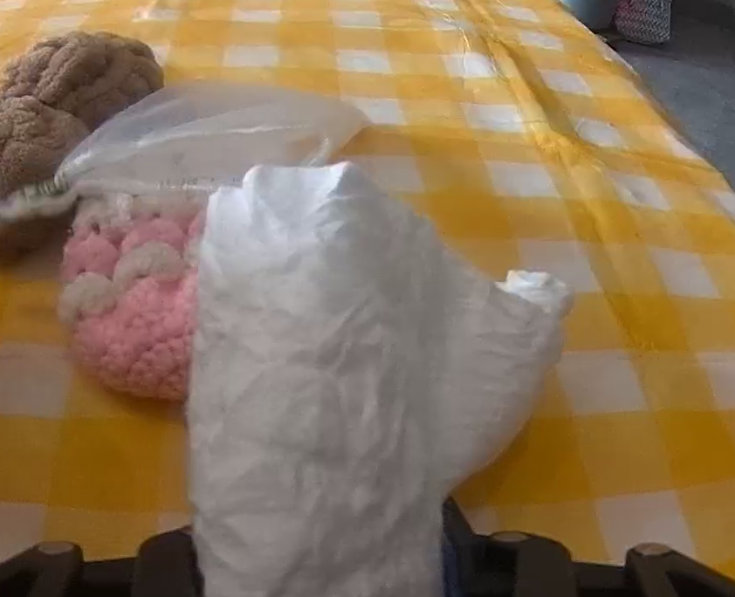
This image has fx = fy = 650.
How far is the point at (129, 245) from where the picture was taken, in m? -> 0.186 m
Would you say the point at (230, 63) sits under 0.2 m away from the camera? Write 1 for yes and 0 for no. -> 0
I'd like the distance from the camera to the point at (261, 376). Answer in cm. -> 9.5 cm
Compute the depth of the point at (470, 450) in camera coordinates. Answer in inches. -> 4.7 in
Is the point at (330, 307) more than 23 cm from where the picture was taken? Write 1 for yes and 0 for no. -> 0
